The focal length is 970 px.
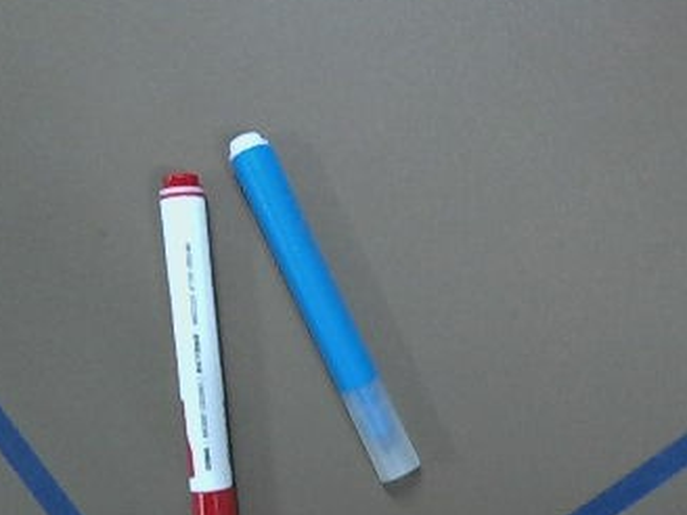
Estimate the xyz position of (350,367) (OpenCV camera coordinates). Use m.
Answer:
(0.003, 0.038, 0.333)

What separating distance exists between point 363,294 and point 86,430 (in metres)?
0.113

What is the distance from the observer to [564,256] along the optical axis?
1.106 ft

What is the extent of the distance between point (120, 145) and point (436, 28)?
4.77 inches

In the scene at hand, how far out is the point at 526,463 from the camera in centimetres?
33.3

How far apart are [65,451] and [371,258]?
13.2 centimetres

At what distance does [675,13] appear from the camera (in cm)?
33.9

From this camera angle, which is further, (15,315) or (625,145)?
(15,315)

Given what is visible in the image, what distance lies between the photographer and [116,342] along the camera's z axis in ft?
1.162

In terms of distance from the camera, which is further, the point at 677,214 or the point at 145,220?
the point at 145,220

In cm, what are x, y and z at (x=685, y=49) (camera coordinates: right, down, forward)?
(11.9, -7.2, 33.8)

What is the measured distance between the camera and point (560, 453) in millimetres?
332

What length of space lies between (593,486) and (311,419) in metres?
0.103

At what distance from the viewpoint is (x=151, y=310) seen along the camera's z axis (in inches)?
13.91

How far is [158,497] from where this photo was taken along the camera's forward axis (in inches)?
13.69

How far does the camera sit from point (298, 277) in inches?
13.23

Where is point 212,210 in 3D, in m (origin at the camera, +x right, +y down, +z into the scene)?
(-0.047, -0.017, 0.353)

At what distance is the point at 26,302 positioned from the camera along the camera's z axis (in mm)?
360

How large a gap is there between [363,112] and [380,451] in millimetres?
120

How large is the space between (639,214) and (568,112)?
44mm

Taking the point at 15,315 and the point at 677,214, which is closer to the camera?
the point at 677,214
